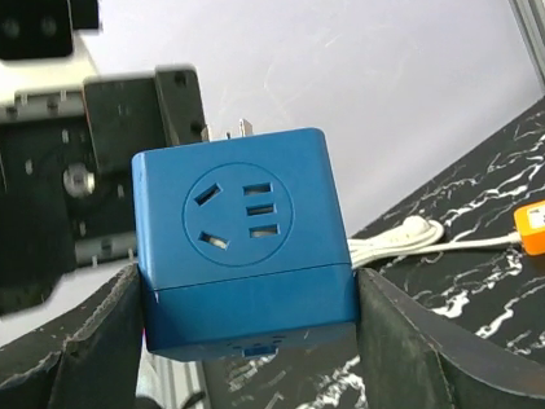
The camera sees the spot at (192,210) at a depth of 14.2 centimeters.
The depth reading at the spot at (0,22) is 24.3 centimeters.
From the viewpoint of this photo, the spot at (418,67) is 78.3 centimeters away.
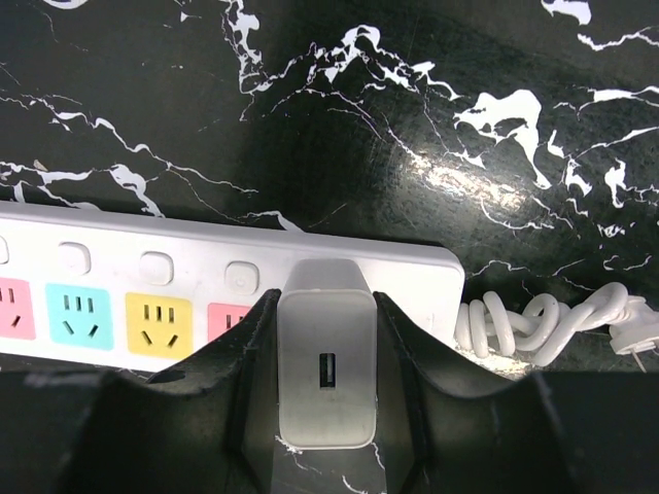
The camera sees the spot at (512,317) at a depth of 20.3 centimeters.
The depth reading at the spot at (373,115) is 19.5 centimeters.
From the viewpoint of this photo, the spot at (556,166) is 19.5 centimeters away.
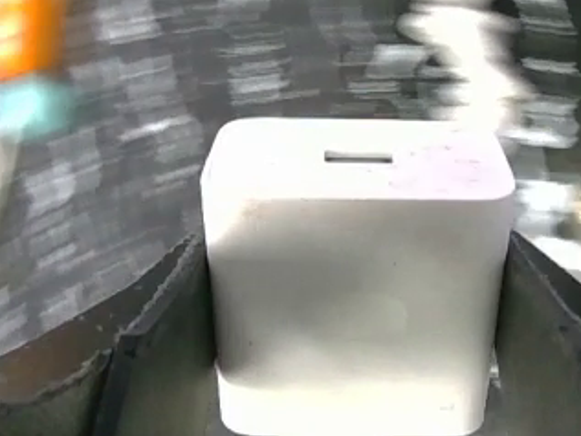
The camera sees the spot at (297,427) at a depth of 14.1 centimeters.
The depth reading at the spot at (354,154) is 12.2 centimeters.
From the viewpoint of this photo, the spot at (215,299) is 12.9 centimeters away.
